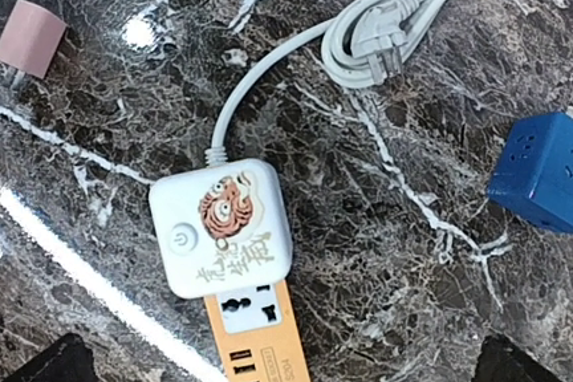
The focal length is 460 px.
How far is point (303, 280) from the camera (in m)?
0.28
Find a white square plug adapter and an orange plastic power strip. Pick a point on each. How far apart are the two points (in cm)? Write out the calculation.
White square plug adapter: at (219, 216), depth ≈ 19.4 cm
Orange plastic power strip: at (265, 368), depth ≈ 24.7 cm
Offset in the image plane ≈ 10.4 cm
Depth offset = 24.7 − 19.4 = 5.3 cm
Straight-line distance = √(offset in the image plane² + depth offset²) = √(10.4² + 5.3²) = 11.7 cm
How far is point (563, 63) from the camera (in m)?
0.30
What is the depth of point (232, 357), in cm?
24.8
